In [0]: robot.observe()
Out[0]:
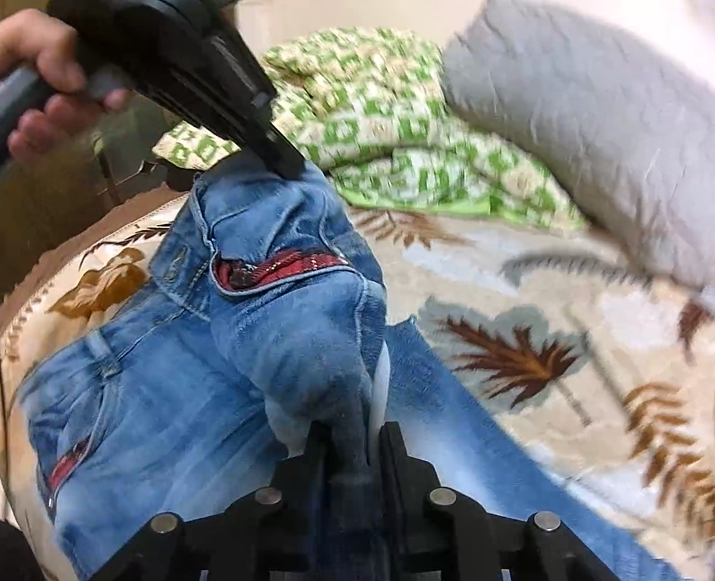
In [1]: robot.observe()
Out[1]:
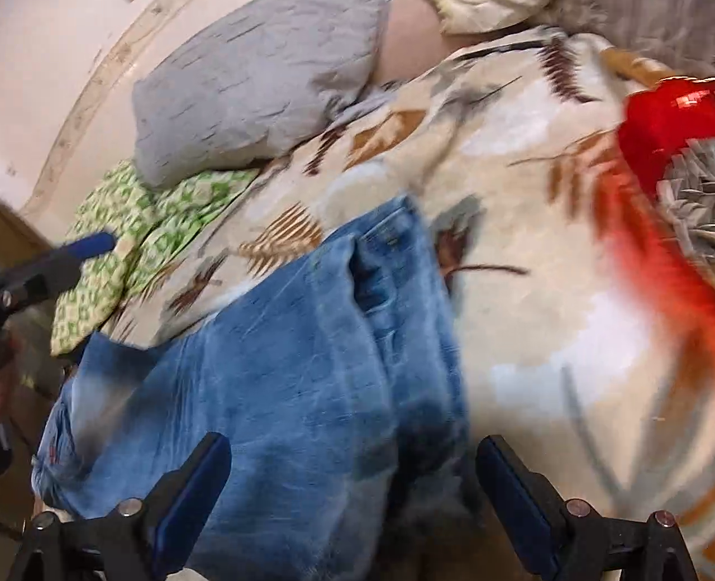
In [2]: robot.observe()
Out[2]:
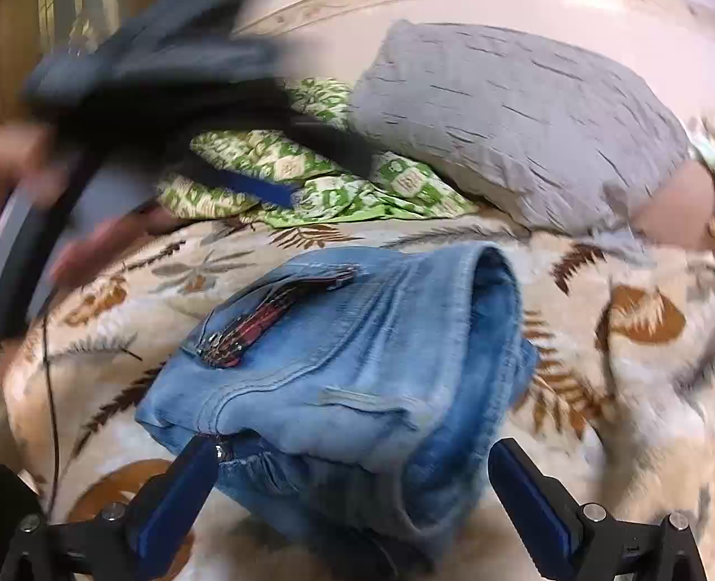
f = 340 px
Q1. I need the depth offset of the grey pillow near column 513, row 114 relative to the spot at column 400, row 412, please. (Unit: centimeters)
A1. Approximately 28.6 centimeters.

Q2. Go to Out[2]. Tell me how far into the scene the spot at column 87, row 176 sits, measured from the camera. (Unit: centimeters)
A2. Approximately 10.2 centimeters.

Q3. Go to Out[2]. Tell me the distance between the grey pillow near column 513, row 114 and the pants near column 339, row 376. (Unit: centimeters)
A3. Approximately 45.5 centimeters.

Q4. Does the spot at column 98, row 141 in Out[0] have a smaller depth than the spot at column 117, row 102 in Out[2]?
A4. No.

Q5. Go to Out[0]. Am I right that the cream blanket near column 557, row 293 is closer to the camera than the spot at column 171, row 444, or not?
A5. No.

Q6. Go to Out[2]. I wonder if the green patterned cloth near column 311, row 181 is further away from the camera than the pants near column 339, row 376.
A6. Yes.

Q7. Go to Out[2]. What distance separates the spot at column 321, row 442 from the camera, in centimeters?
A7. Approximately 12.8 centimeters.

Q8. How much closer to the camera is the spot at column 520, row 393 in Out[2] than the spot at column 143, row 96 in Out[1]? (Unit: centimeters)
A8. 40.8 centimeters.

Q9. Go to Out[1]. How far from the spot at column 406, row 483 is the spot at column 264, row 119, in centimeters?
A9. Approximately 52.0 centimeters.

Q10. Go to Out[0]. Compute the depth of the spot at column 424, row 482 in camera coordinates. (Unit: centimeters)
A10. Approximately 8.0 centimeters.

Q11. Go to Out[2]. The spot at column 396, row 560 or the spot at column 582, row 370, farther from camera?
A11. The spot at column 582, row 370.

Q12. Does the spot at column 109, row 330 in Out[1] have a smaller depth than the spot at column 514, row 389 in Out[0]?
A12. No.

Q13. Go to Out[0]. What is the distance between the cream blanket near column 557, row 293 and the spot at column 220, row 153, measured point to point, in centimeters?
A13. Approximately 50.2 centimeters.

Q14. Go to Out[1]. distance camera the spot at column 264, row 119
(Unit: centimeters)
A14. Approximately 47.3 centimeters.

